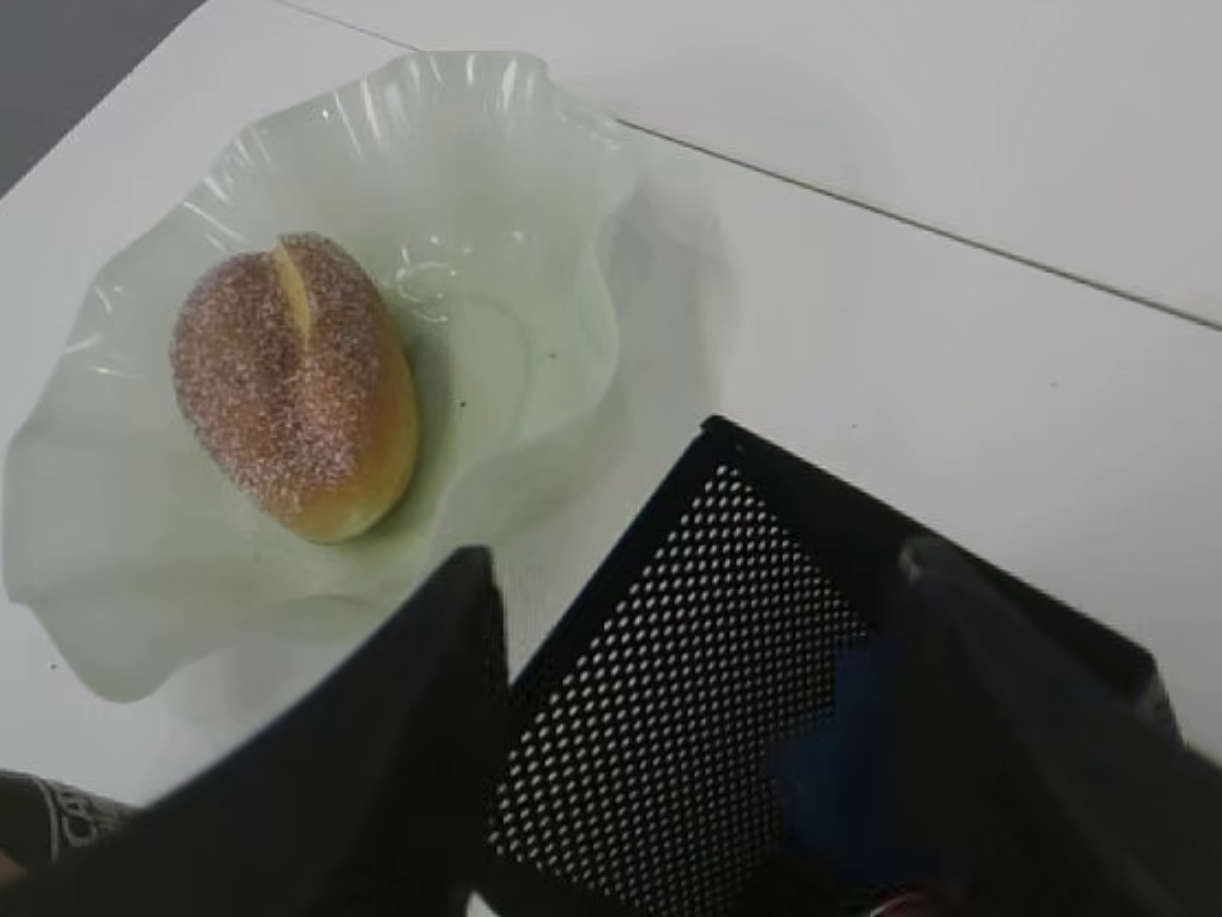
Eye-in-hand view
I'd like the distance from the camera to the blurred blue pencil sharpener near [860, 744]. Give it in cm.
Approx. 20.8 centimeters.
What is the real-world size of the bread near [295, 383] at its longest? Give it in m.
Approx. 0.094 meters.
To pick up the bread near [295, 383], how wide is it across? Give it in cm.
Approx. 6.4 centimeters.
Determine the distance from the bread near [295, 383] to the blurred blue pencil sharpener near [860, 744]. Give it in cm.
Approx. 18.6 centimeters.
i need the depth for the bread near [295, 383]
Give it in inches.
Approx. 12.0 inches.
